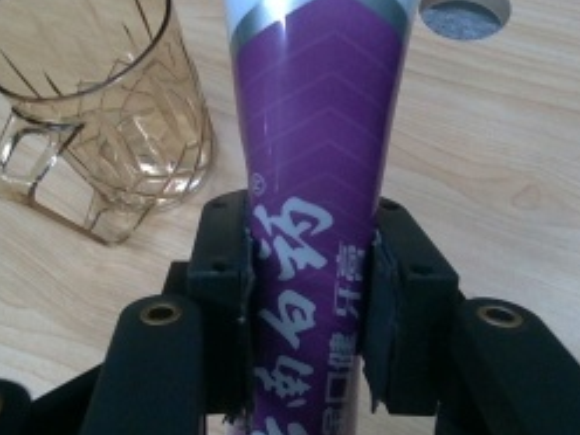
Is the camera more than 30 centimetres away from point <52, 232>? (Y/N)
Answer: N
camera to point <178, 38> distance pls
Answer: The depth is 19.5 centimetres.
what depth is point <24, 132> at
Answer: Looks like 18.1 centimetres.
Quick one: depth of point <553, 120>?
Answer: 26.5 centimetres, roughly.
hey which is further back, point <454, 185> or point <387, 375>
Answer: Point <454, 185>, by depth.
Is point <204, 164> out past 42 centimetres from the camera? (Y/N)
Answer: N
